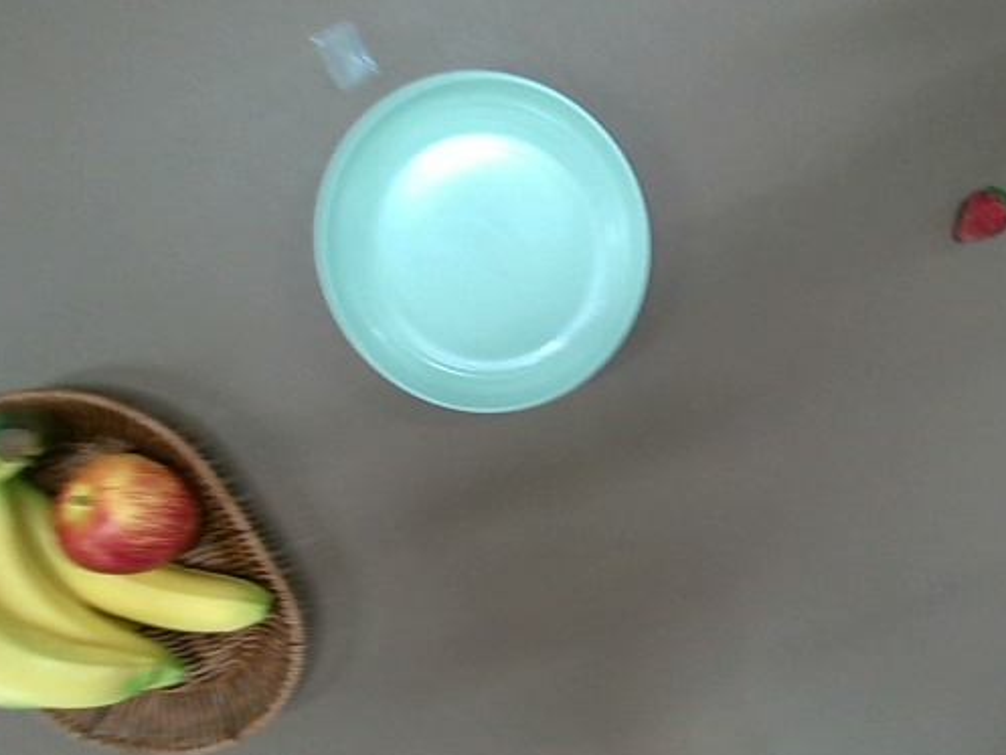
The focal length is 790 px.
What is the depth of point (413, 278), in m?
0.490
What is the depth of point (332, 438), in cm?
52.6
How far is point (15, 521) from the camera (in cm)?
46.0
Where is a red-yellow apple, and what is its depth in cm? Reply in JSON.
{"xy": [124, 509], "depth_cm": 46.3}
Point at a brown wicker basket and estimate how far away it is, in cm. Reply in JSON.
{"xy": [245, 670], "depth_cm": 56.9}
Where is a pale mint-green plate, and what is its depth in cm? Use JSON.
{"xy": [484, 223], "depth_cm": 48.3}
